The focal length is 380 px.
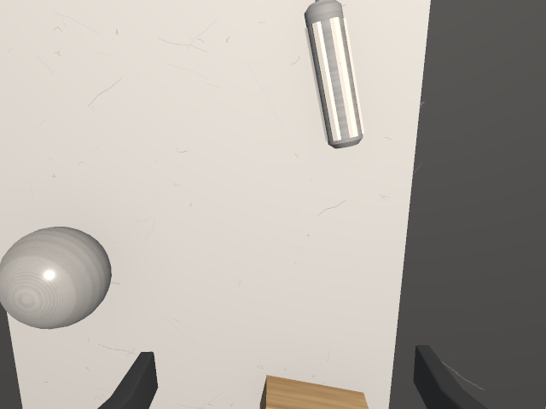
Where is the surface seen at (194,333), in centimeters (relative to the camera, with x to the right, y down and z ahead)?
(-5.3, 8.7, 25.9)

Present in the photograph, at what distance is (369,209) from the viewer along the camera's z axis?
9.39 inches

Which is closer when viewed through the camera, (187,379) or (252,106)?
(252,106)

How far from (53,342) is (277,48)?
240 mm

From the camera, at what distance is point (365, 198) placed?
0.237m

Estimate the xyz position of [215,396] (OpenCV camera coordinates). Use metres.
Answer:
(-0.041, 0.135, 0.271)

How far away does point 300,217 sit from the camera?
24.0 cm

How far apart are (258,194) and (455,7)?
152mm

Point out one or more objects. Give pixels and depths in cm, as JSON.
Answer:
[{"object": "screwdriver", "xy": [333, 73], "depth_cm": 20.0}, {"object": "ball", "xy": [54, 277], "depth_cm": 19.3}]

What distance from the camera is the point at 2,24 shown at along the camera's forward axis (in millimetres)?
213

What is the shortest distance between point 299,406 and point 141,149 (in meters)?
0.188

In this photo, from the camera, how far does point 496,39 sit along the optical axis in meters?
0.215

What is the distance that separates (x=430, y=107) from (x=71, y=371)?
291 millimetres

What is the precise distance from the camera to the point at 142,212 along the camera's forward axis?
0.784 ft

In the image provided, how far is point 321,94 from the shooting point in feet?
0.683

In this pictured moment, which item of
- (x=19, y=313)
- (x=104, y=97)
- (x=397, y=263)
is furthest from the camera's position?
(x=397, y=263)

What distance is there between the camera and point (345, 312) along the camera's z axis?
0.255m
